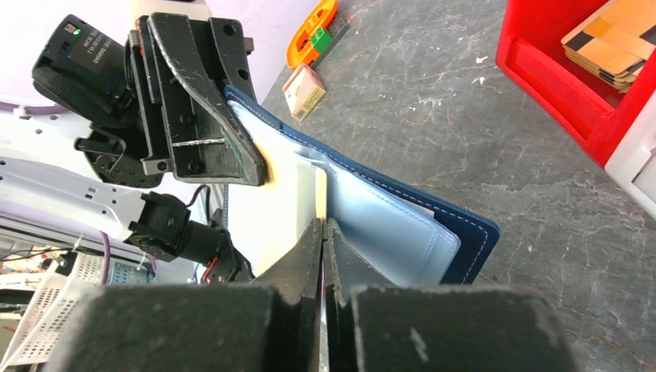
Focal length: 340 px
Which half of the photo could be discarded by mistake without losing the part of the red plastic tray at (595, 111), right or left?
left
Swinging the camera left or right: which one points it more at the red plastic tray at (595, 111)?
right
